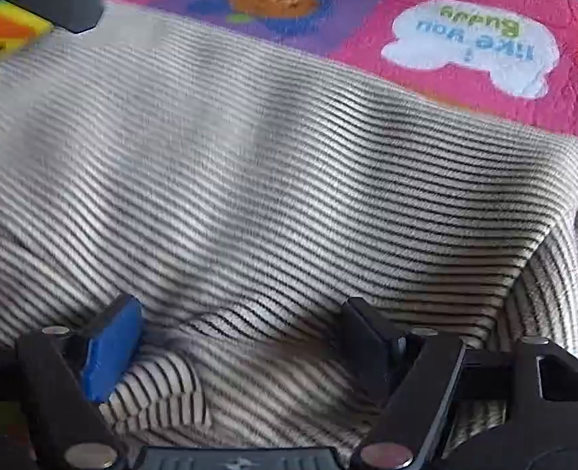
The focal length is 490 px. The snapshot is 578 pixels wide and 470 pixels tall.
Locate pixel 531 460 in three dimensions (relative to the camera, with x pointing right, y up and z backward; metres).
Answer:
(0.033, -0.031, -0.058)

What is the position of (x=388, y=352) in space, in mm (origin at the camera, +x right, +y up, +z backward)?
(21, -24, -101)

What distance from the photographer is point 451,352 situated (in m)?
0.088

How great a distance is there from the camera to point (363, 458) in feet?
0.200

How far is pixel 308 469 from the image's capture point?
0.193 ft

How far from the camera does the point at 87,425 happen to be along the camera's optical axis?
63mm

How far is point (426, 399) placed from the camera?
0.075 meters

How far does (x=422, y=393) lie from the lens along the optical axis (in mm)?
77

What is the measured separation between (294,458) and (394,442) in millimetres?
14

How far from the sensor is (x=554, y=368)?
0.084 meters

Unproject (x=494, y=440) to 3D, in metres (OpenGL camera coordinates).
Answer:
(0.029, -0.029, -0.063)

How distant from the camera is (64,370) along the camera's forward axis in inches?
3.00

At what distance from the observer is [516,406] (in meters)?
0.072
